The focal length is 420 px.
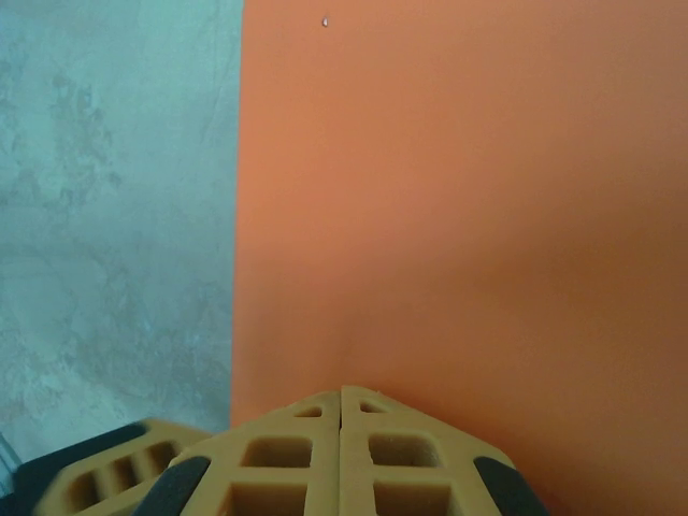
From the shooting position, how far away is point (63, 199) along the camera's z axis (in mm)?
345

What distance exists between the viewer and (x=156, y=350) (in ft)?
0.884

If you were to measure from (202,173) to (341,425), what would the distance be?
7.65 inches

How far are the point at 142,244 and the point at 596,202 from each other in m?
0.269

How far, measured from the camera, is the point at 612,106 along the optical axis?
6.8 centimetres

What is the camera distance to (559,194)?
0.071m

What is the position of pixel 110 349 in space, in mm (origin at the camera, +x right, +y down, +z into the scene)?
(-168, 69, 305)

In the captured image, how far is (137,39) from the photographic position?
0.273 m

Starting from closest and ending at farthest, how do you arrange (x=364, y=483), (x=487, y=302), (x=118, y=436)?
(x=364, y=483) → (x=487, y=302) → (x=118, y=436)

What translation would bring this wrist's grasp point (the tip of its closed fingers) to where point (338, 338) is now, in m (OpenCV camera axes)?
(-0.001, -0.015, 0.002)

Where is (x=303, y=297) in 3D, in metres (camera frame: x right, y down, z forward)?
(-0.009, 0.010, 0.101)

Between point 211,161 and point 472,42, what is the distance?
0.181 meters

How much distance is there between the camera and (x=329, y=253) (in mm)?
97

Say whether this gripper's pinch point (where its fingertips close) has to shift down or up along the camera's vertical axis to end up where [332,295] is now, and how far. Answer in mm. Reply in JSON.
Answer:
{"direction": "up", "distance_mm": 25}

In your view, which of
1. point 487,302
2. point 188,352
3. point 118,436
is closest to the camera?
point 487,302

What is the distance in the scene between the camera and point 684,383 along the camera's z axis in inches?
2.50

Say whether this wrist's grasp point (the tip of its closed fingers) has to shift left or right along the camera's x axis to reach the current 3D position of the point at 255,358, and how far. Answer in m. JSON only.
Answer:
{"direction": "left", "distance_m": 0.023}

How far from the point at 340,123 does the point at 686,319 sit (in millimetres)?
72

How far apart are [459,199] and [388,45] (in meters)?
0.035

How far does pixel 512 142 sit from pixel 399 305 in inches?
1.50

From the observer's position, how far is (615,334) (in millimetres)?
68

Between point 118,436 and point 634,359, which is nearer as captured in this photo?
point 634,359

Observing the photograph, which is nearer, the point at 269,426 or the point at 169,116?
the point at 269,426

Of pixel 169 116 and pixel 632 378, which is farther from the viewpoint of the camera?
pixel 169 116

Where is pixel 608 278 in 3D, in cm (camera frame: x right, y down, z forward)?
(4.3, 0.4, 6.8)

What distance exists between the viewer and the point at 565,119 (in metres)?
0.070

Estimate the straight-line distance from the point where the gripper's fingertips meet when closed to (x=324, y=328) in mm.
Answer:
18
